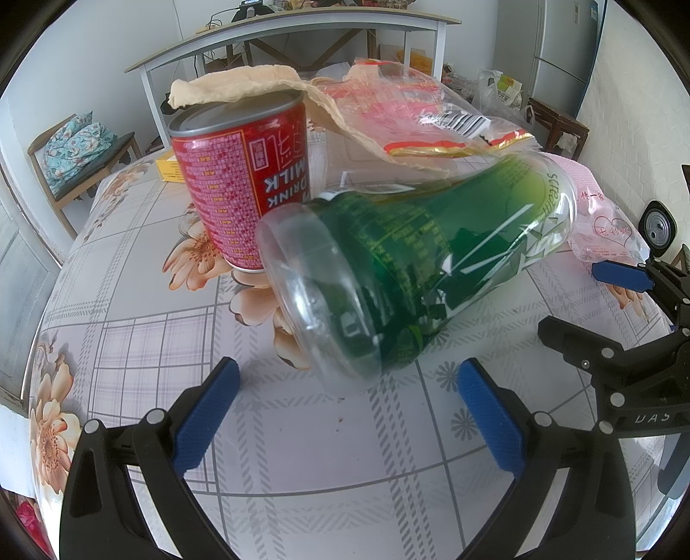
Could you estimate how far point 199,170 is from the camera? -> 96mm
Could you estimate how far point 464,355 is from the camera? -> 140mm
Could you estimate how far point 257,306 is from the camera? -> 157mm
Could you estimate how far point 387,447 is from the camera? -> 111mm
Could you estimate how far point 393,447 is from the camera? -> 111mm
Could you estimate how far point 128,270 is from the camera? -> 175mm
